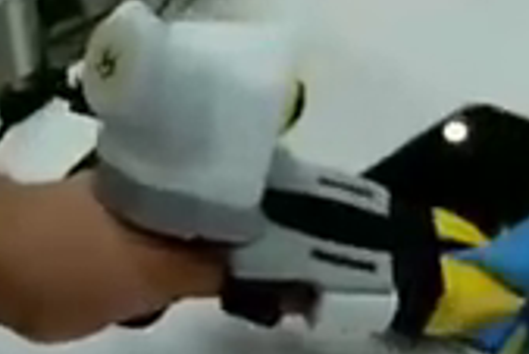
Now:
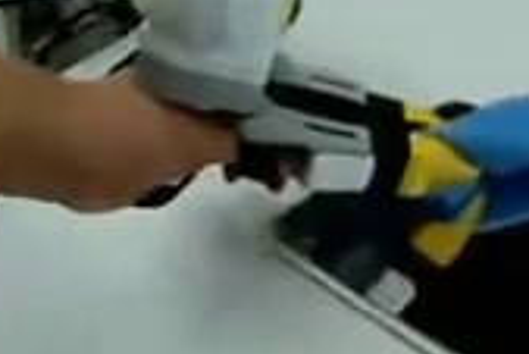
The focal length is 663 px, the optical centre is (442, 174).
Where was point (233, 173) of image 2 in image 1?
moved
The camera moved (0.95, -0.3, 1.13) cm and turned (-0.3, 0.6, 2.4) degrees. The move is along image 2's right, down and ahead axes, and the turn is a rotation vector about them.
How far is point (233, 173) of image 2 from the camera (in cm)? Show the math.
Same point in image 1: it moved, so can't triangulate
Estimated depth ~ 32.4 cm
